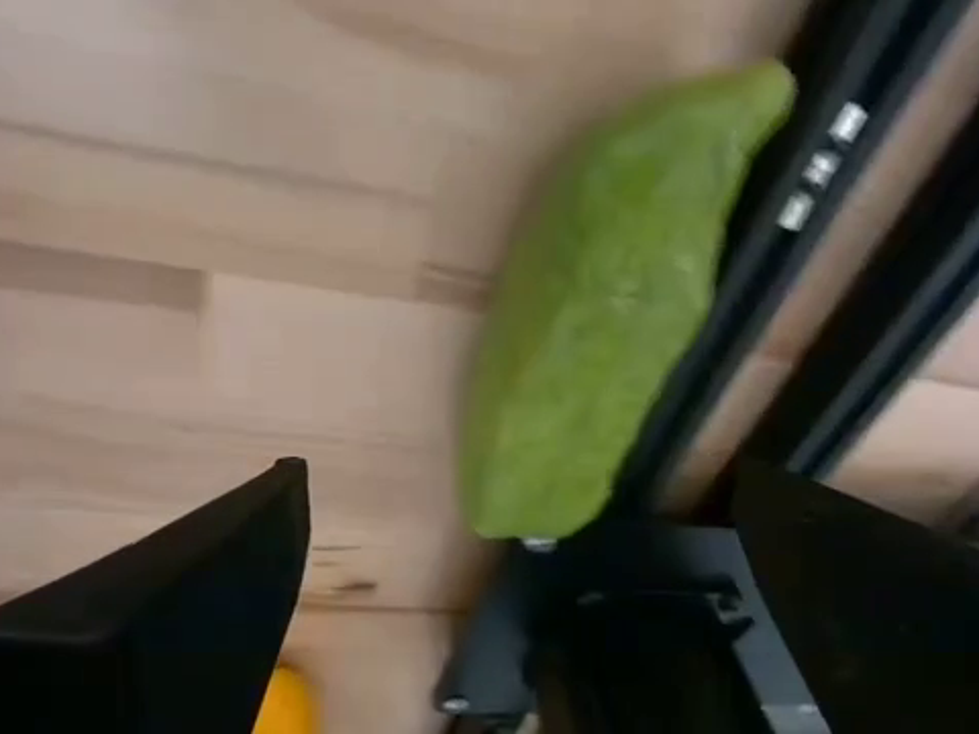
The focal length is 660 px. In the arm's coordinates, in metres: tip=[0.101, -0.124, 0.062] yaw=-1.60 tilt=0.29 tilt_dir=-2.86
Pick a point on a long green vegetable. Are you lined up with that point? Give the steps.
Long green vegetable: pixel (608, 306)
Where the gripper would land: (483, 265)
Offset right in the image ≈ 0.023 m
Offset up in the image ≈ 0.008 m (measured in the arm's xy plane; from this camera angle, the point appears below the landing spot)
Image right, in the arm's axes = (cos(yaw), sin(yaw)) = (cos(-1.60), sin(-1.60)) = (-0.029, -1.000)
Image up, in the arm's axes = (-sin(yaw), cos(yaw)) = (1.000, -0.029)
Move = offset right × image right + offset up × image up = 0.023 × (-0.029, -1.000) + 0.008 × (1.000, -0.029) = (0.007, -0.023) m
Target = tip + move = (0.101, -0.124) + (0.007, -0.023) = (0.108, -0.147) m
Distance to move = √(0.007² + (-0.023)²) = 0.024 m
Lined up (within 0.02 m)? 0.024 ≥ 0.02, so no
